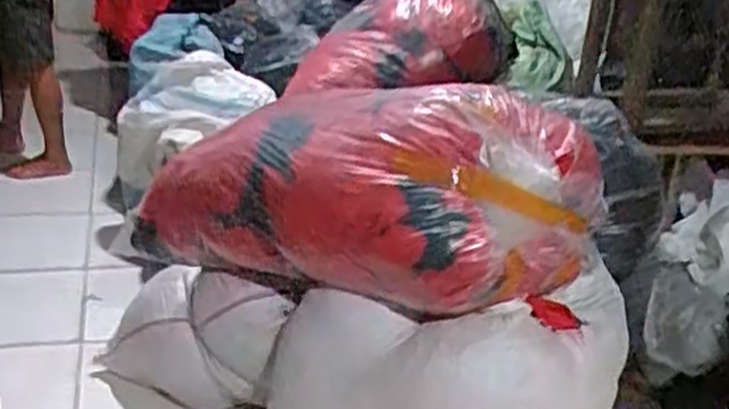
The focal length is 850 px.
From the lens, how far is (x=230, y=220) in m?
1.912

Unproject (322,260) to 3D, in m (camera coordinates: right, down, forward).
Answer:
(-0.087, 0.114, 1.748)

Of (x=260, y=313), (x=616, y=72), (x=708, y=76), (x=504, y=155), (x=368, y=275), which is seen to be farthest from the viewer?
(x=616, y=72)

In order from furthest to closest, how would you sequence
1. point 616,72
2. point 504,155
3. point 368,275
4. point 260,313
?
1. point 616,72
2. point 260,313
3. point 368,275
4. point 504,155

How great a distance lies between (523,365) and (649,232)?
687 millimetres

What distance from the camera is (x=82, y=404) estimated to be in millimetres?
2305

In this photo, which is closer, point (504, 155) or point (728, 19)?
point (504, 155)

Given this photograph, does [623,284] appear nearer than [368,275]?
No

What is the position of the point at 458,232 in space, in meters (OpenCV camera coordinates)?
(0.165, 0.048, 1.483)

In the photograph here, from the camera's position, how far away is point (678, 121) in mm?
2158

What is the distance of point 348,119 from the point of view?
1733 millimetres

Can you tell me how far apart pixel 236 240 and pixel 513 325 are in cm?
68.4

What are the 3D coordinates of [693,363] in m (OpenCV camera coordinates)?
(0.852, 0.412, 2.205)

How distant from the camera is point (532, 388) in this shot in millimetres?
1483

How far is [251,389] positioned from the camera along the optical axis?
6.735 ft

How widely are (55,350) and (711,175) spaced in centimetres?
191.4

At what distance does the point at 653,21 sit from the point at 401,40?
2.418 feet

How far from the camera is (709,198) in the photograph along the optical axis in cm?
225.1

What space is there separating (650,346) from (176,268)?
1.203 m

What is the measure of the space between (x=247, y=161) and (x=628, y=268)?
0.954 meters

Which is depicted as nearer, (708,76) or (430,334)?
(430,334)

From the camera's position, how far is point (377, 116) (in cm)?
164.7

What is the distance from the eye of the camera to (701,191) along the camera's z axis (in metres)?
2.248
